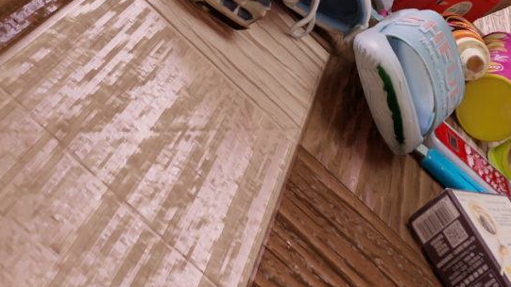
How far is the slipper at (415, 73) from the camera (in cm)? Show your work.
Edge pixels: (389, 14), (433, 131)
Actual size across the view ≈ 10.7 cm
Apparent size = √((433 − 389)² + (131 − 14)²) = 125 px
Focal length ≈ 870 px
Depth = focal length × actual size / apparent size = 870 × 10.7 / 125 = 74.5 cm
